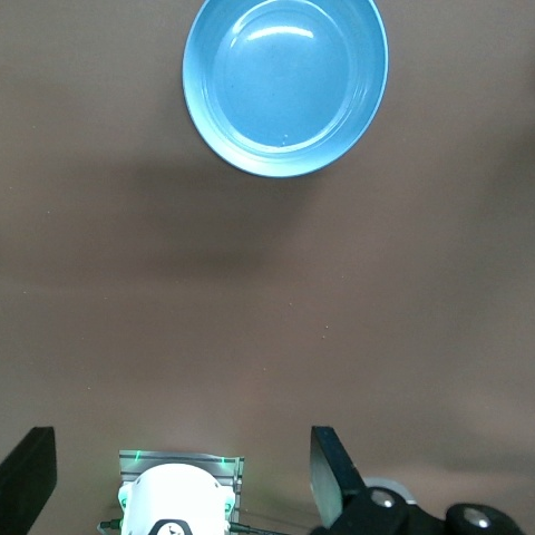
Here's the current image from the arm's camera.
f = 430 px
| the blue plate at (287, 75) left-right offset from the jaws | 8.5 cm to the right |
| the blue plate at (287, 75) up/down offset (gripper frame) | 23.7 cm up |
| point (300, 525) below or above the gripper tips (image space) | below |
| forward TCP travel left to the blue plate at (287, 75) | 29.2 cm |
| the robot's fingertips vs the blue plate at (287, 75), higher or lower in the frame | lower |
